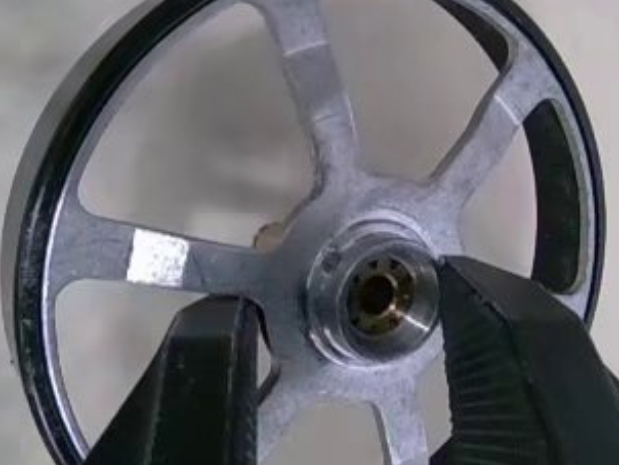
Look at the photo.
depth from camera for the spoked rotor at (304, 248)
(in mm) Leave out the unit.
99
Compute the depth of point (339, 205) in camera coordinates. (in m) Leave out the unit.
0.100
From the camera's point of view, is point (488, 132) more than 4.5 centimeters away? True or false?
true
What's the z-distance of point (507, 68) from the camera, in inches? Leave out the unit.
4.2
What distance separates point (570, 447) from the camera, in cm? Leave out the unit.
6.5
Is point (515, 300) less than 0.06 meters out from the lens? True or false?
false
